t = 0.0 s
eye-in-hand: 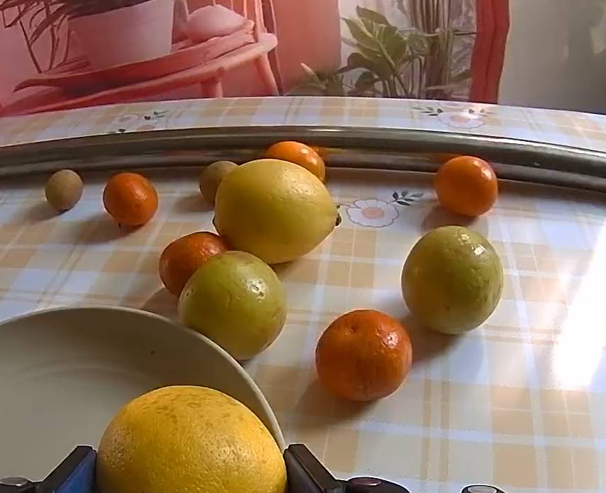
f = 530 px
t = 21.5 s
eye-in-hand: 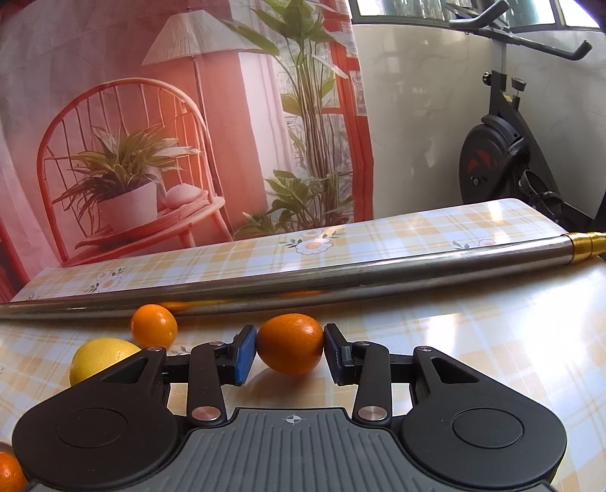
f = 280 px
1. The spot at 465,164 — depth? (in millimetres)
988 millimeters
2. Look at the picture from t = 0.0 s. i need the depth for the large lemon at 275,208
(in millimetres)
260 millimeters
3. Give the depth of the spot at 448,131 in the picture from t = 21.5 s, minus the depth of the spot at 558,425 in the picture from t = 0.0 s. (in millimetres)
855 millimeters
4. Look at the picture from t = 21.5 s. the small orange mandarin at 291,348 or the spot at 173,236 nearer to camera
The small orange mandarin at 291,348
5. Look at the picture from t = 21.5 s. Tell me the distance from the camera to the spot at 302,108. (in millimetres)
662 millimeters
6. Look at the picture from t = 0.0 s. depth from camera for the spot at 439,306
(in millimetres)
227 millimeters
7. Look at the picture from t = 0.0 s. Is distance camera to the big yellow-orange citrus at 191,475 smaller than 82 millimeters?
No
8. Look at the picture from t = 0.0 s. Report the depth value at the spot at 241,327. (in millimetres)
218 millimeters
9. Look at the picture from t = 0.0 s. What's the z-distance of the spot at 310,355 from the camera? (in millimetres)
240 millimeters
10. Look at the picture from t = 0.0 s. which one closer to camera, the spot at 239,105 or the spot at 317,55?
The spot at 239,105
